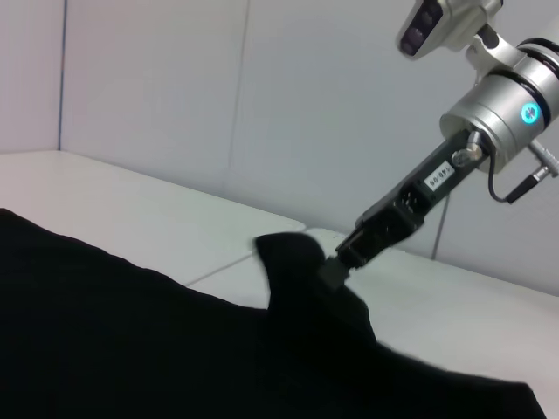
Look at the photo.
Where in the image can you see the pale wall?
(175,105)

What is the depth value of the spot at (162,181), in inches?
39.7 inches

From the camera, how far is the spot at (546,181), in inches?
29.9 inches

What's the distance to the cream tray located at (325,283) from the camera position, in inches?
no cream tray in this image

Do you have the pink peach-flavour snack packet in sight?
no

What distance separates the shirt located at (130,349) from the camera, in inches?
17.0 inches

